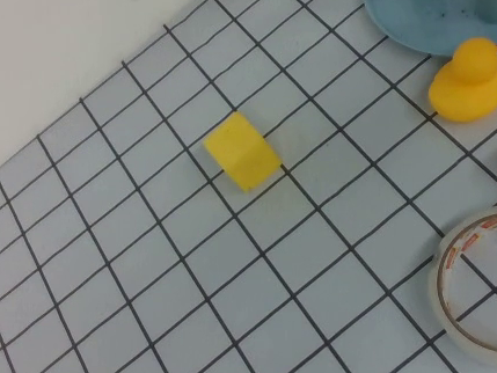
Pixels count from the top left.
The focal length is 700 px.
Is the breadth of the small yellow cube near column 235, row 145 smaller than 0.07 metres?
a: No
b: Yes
b: Yes
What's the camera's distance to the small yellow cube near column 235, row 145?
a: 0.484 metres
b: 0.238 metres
a: 0.484 metres
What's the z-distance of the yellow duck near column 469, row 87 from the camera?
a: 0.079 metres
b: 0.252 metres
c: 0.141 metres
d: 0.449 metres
d: 0.449 metres
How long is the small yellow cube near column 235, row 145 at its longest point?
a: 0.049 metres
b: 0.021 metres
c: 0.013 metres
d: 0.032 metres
a: 0.049 metres
